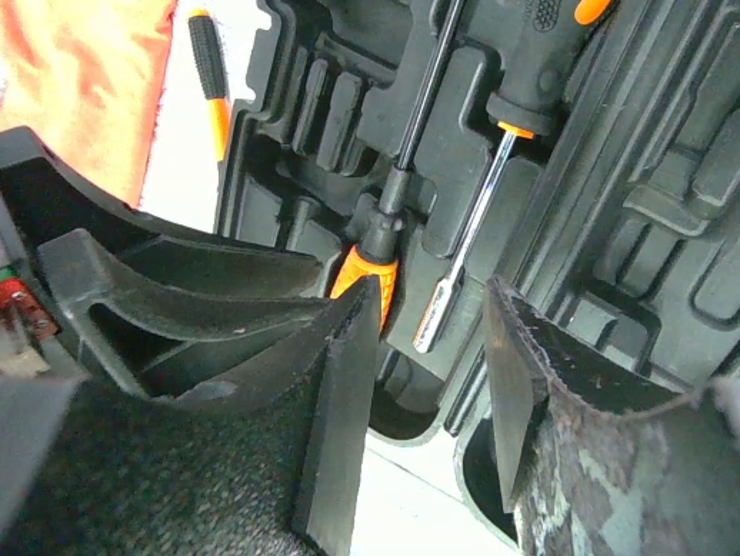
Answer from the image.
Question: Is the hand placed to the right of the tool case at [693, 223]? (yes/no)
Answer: no

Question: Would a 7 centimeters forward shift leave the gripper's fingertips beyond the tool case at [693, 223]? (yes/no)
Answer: yes

